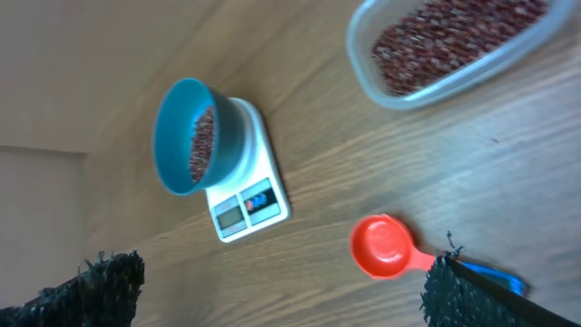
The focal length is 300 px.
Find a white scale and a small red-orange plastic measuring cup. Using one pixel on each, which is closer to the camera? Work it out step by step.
White scale: pixel (247, 199), depth ≈ 44.6 cm
Small red-orange plastic measuring cup: pixel (386, 254), depth ≈ 31.1 cm
Comparison: 31.1 < 44.6
Answer: small red-orange plastic measuring cup
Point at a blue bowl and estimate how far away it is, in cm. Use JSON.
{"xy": [191, 96], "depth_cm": 45.7}
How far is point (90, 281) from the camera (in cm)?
7.0
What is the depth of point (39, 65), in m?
0.60
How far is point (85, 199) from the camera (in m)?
0.97
